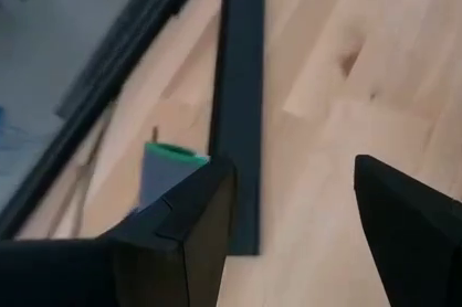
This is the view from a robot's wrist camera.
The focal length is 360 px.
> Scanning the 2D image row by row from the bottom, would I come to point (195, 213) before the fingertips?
Yes
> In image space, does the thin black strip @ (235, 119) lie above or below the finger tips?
Above
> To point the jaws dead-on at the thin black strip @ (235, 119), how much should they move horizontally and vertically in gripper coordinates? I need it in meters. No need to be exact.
Left 0.04 meters, down 0.07 meters
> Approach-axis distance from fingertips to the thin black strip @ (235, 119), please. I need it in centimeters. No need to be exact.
Around 23 centimeters
